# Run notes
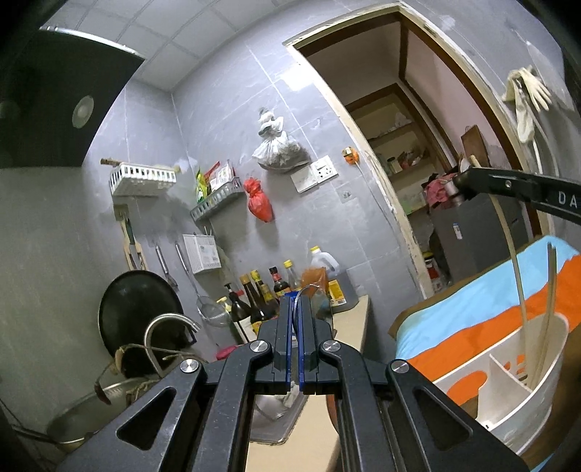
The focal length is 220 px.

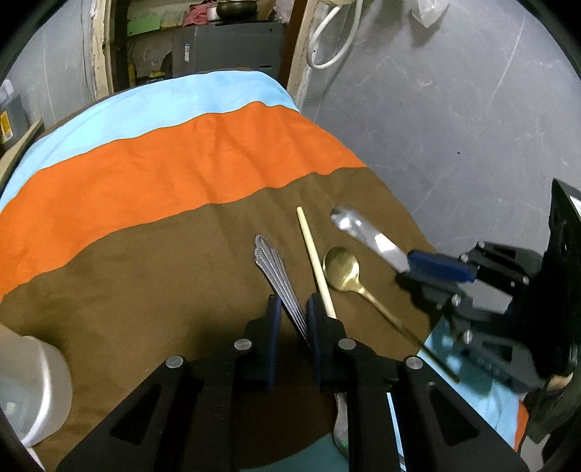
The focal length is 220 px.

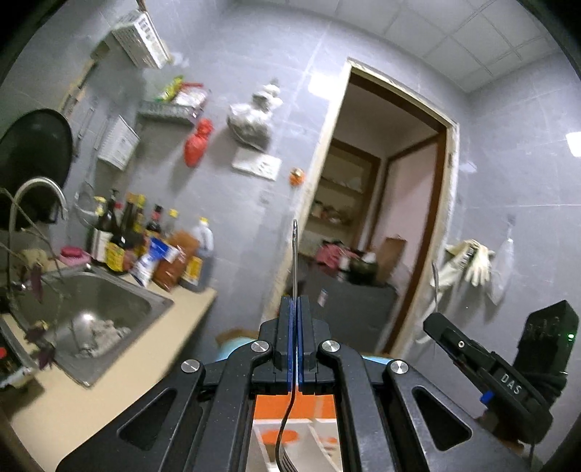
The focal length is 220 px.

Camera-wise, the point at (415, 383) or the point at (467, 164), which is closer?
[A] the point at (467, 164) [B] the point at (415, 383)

[B]

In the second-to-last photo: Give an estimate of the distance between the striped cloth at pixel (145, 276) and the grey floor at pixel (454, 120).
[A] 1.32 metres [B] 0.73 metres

[B]

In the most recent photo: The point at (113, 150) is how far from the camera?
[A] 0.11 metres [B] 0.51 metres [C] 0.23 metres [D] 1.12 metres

[B]

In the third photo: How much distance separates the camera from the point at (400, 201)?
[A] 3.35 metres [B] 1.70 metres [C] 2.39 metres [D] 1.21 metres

[B]

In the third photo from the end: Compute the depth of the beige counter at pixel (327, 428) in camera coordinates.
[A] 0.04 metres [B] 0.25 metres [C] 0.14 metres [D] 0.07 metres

[B]

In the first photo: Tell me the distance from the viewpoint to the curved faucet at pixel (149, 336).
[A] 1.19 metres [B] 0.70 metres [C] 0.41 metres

[C]

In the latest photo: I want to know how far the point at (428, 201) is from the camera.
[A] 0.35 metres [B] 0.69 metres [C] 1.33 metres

[C]

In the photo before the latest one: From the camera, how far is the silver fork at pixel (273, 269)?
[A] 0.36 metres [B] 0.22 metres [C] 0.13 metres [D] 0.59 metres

[C]

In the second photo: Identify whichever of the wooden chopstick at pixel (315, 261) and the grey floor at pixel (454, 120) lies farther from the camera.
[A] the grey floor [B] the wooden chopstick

[A]

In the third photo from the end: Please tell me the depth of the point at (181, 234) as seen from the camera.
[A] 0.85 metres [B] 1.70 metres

[A]

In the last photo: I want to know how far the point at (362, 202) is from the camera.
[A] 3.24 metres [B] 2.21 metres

[B]

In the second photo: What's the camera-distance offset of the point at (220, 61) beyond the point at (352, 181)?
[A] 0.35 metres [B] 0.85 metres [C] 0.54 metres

[C]

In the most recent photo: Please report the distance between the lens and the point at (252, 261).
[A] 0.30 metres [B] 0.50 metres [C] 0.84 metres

[C]

